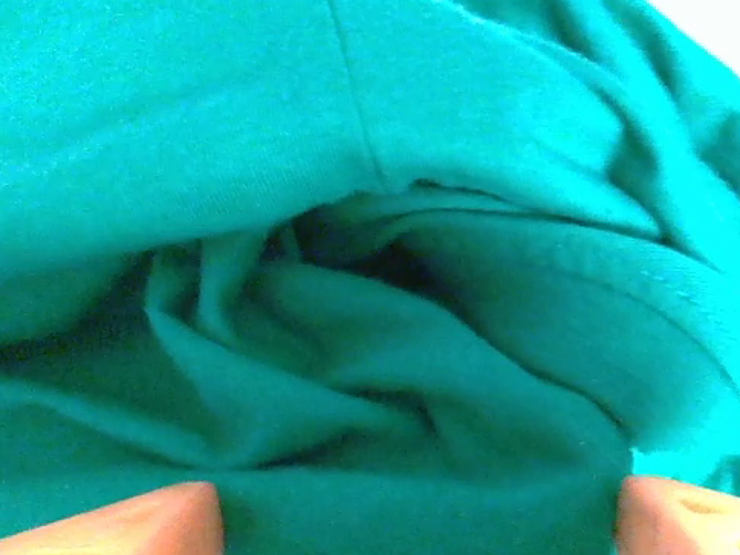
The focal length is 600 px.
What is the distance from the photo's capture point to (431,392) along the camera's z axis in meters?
0.098

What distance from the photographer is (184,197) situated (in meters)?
0.093

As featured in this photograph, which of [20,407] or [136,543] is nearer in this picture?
[136,543]

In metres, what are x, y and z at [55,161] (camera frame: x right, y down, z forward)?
(-0.048, -0.018, 0.095)

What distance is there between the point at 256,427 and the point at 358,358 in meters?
0.020

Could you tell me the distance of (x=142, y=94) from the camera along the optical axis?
3.79 inches

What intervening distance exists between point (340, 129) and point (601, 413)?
64 millimetres

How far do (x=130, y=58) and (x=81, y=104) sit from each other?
11 millimetres

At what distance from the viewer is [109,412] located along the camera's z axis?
4.05 inches

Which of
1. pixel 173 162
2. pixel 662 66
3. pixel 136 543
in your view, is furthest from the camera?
pixel 662 66

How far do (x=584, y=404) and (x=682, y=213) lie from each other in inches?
1.50

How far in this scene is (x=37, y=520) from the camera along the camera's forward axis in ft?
0.325

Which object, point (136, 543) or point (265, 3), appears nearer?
point (136, 543)

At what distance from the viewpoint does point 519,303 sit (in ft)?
0.336

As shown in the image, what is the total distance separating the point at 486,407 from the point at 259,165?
0.053 m

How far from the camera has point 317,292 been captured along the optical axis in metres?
0.104

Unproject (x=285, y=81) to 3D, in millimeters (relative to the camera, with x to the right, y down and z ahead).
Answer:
(-13, -30, 94)

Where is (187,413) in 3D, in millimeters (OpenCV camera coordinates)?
(-31, 23, 103)

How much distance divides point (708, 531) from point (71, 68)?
0.113 m

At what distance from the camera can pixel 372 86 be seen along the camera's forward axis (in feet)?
0.307

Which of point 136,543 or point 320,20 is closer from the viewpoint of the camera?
point 136,543

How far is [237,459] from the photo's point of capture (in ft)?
0.319

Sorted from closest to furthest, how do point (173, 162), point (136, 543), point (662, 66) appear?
1. point (136, 543)
2. point (173, 162)
3. point (662, 66)
